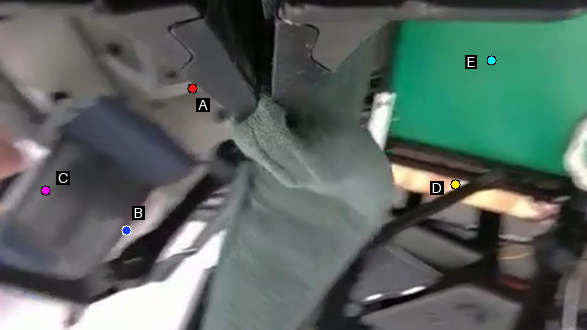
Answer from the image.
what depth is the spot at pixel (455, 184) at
86 cm

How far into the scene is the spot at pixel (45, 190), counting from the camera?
191 cm

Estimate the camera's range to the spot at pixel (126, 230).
211 cm

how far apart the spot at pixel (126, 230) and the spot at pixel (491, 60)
190 cm

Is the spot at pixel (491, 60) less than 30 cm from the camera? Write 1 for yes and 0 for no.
0

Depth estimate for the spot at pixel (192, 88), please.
218 cm

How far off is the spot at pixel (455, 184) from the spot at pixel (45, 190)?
173 cm

